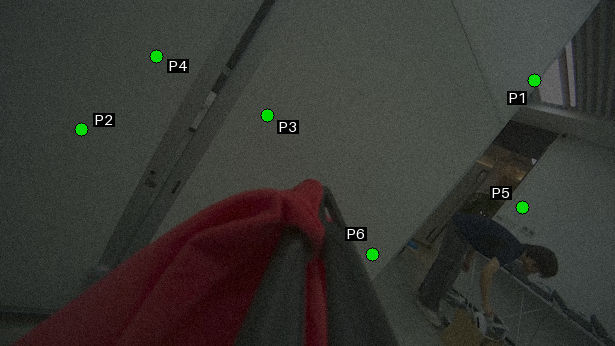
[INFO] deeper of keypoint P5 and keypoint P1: Keypoint P5
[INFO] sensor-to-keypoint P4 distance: 40.3 centimeters
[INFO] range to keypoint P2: 40.5 centimeters
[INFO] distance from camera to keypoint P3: 53.8 centimeters
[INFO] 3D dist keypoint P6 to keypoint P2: 102.4 centimeters
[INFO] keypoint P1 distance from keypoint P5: 251.8 centimeters
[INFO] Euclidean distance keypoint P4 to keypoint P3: 23.1 centimeters
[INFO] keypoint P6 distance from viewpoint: 102.5 centimeters
